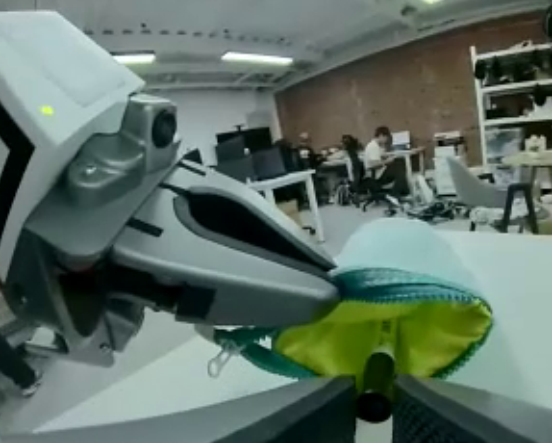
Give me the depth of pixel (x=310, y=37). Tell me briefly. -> The camera is 445 centimeters from pixel (x=310, y=37).
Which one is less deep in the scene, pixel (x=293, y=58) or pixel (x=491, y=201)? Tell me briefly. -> Closer: pixel (x=491, y=201)
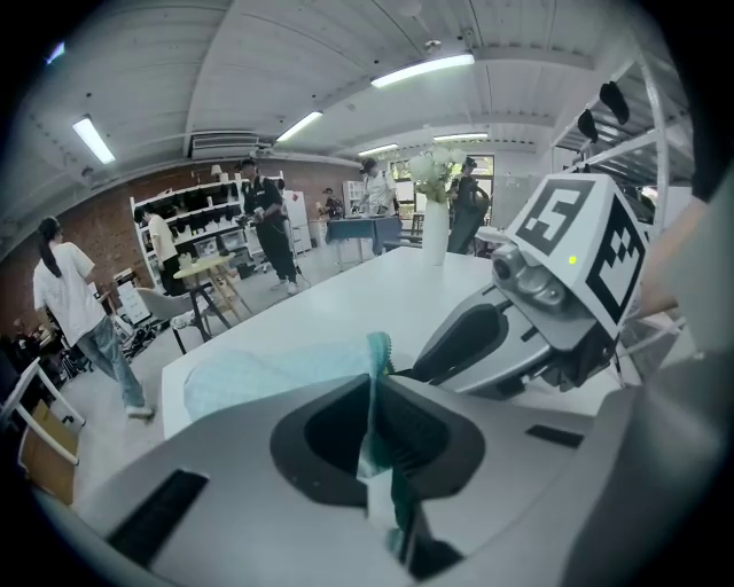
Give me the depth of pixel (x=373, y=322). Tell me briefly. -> The camera is 28 centimeters from pixel (x=373, y=322).
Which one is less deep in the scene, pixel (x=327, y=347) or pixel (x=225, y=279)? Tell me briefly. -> Closer: pixel (x=327, y=347)
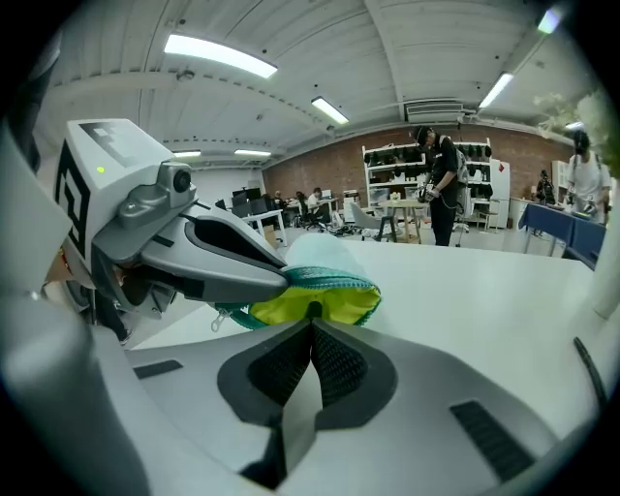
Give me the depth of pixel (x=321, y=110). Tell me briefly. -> The camera is 260 centimeters from pixel (x=321, y=110).
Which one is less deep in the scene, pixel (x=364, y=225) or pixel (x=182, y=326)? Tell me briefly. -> Closer: pixel (x=182, y=326)
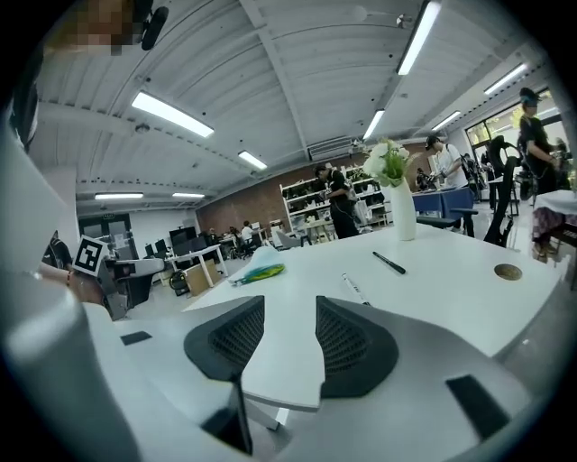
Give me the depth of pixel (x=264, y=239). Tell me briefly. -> The camera is 494 centimeters from pixel (x=264, y=239).
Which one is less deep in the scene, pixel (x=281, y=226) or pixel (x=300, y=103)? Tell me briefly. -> Closer: pixel (x=300, y=103)
